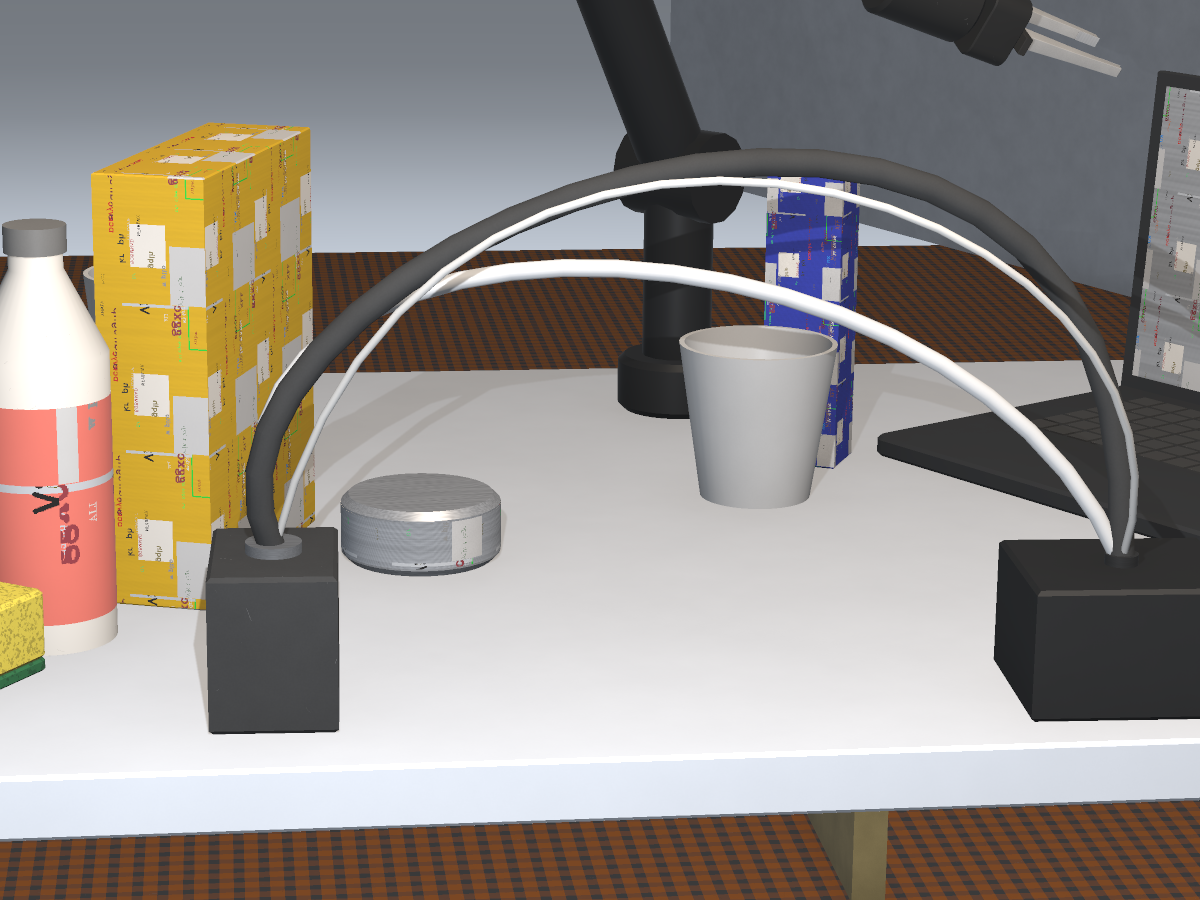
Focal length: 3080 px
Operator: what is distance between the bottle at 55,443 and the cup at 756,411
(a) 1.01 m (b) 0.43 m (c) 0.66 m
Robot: (b) 0.43 m
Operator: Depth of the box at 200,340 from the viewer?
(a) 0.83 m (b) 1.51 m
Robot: (b) 1.51 m
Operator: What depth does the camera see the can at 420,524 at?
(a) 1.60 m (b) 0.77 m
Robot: (a) 1.60 m
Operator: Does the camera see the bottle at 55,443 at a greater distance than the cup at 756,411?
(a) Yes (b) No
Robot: (b) No
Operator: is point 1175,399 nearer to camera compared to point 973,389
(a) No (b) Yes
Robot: (a) No
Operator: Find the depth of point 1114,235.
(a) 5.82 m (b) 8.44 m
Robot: (a) 5.82 m
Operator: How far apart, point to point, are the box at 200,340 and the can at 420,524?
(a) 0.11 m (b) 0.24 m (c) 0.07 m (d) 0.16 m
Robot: (d) 0.16 m
